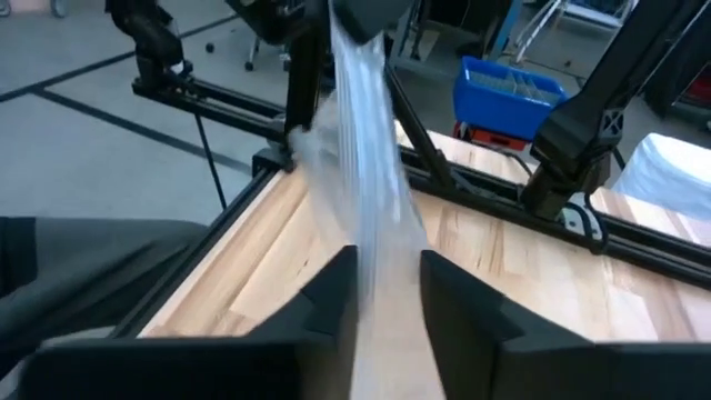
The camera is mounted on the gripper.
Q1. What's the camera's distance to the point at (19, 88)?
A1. 76.8 inches

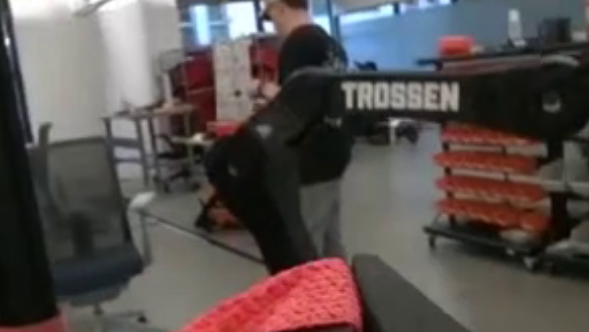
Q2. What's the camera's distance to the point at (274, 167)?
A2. 20.8 inches

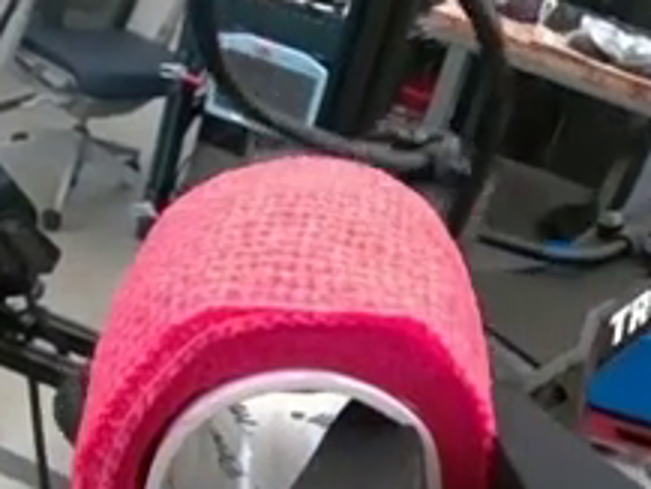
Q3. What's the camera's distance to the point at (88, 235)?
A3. 117.3 inches

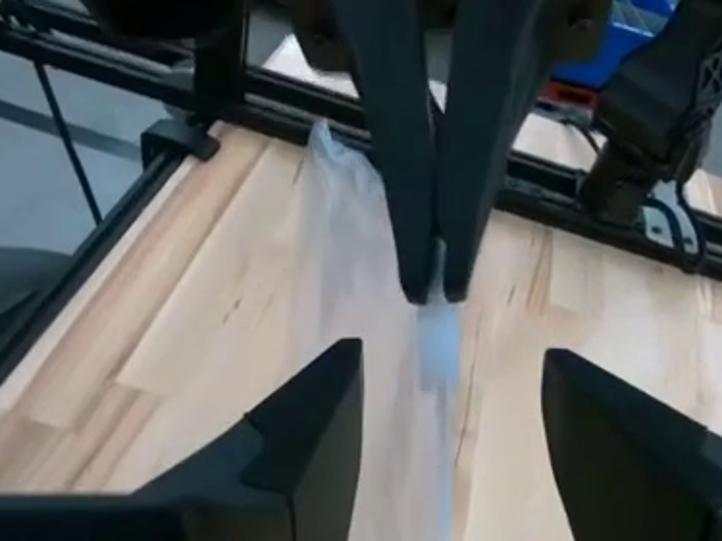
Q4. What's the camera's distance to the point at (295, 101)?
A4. 23.0 inches

